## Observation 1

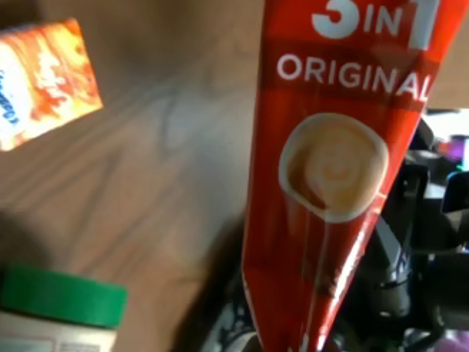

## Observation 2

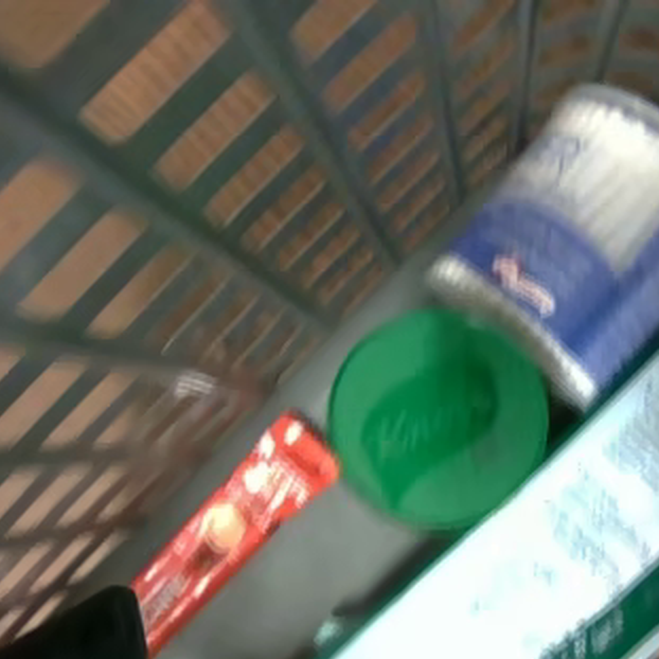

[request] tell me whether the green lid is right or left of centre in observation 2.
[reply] Right
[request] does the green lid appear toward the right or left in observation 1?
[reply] Left
